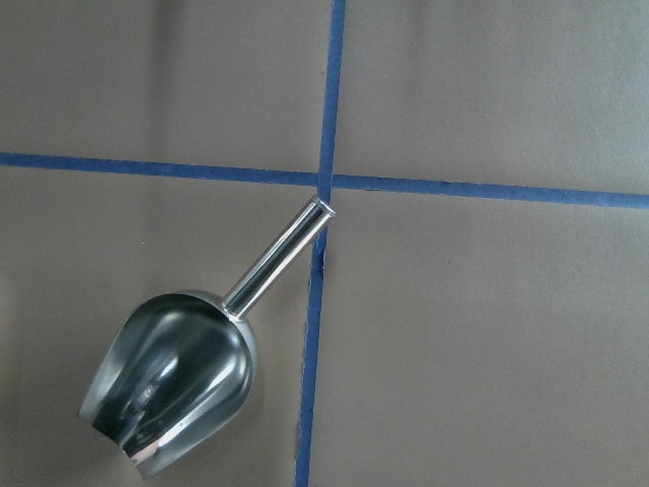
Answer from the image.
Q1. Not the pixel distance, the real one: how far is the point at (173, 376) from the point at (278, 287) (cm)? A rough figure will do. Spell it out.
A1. nine centimetres

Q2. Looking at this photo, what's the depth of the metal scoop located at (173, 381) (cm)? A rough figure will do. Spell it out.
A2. thirty-two centimetres

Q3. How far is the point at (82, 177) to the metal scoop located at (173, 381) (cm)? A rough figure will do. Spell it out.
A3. seventeen centimetres

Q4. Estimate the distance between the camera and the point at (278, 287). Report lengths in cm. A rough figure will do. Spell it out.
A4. thirty-five centimetres

